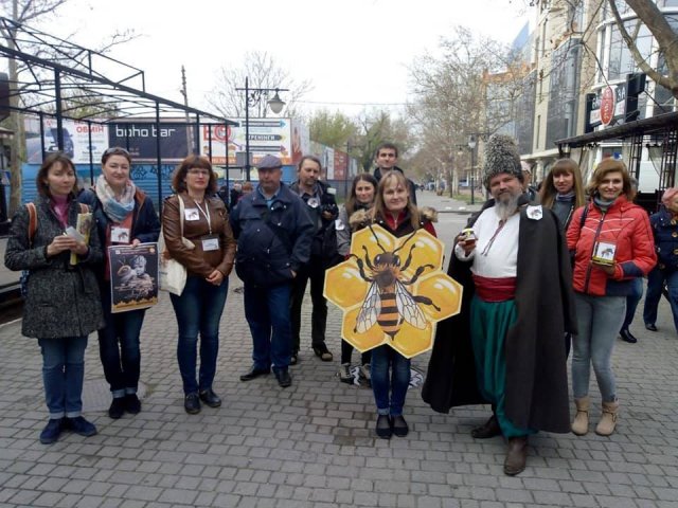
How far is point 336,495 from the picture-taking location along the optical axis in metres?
2.92

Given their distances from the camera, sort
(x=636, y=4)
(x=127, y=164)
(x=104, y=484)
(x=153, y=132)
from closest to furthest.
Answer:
(x=104, y=484) < (x=127, y=164) < (x=636, y=4) < (x=153, y=132)

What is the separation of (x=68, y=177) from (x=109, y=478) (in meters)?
1.94

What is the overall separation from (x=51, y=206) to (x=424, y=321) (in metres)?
2.59

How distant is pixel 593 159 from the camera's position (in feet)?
47.3

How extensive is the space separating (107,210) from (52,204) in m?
0.34

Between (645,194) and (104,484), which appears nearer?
(104,484)

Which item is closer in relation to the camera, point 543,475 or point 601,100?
point 543,475

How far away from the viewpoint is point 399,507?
2.81 meters

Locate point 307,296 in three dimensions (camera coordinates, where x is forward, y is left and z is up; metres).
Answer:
(8.04, 0.48, -0.66)

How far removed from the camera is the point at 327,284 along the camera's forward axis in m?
3.49

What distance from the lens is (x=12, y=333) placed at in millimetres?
6000

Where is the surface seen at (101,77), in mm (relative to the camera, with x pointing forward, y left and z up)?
(7598, 3478, 2579)

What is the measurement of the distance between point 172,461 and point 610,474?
2.70 metres

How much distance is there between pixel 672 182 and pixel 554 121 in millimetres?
34891

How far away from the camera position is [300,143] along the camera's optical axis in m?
31.3

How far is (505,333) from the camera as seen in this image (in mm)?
3207

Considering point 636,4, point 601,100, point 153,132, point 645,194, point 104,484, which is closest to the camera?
point 104,484

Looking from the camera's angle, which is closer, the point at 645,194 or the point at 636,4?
the point at 636,4

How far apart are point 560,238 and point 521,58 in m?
35.5

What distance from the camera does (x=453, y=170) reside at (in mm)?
55719

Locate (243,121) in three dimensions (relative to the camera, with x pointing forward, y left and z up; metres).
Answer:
(26.61, 4.91, 6.81)

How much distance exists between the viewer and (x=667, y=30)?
755 centimetres
